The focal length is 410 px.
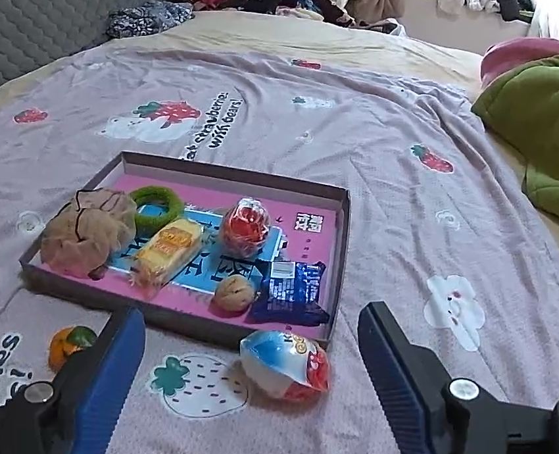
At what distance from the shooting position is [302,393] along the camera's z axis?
26.8cm

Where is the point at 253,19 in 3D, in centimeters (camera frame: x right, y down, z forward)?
(-9.6, -83.4, 147.4)

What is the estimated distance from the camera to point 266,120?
0.66 metres

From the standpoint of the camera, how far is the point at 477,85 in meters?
1.05

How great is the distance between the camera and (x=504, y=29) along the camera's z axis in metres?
2.28

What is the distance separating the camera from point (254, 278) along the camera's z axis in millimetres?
392

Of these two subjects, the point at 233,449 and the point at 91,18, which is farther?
the point at 91,18

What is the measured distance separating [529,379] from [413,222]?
0.800ft

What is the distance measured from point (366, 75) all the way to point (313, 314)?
0.75 metres

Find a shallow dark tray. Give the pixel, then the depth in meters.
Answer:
(340, 246), 0.422 meters

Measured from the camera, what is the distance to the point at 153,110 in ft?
2.17

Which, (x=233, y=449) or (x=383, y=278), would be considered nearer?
(x=233, y=449)

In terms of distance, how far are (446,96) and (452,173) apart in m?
0.34

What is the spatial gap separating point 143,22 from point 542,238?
4.270ft

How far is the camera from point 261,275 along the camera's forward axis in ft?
1.30

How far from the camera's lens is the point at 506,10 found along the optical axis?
217.0cm

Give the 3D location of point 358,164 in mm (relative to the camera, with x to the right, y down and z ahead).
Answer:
(116, -90, 576)

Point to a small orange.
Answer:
[71, 345]

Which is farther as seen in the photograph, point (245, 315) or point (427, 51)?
point (427, 51)
